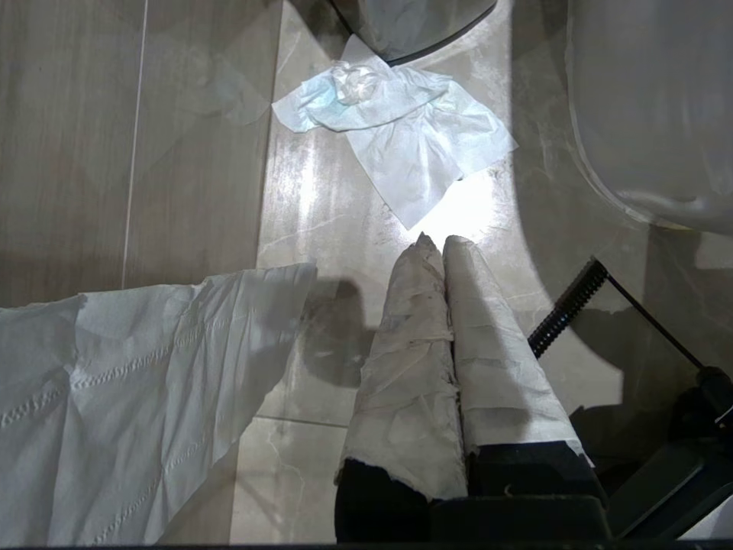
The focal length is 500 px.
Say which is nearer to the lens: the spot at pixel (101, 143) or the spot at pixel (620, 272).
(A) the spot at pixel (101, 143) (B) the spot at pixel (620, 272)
A
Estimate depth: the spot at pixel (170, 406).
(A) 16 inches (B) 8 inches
B
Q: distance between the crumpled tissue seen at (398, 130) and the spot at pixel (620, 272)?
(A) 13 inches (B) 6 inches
A
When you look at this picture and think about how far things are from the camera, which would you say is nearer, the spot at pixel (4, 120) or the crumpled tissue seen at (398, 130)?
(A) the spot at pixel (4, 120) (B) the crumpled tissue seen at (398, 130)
A
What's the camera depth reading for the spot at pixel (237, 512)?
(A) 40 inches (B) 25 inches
B
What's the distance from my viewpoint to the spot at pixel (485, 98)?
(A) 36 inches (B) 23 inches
B
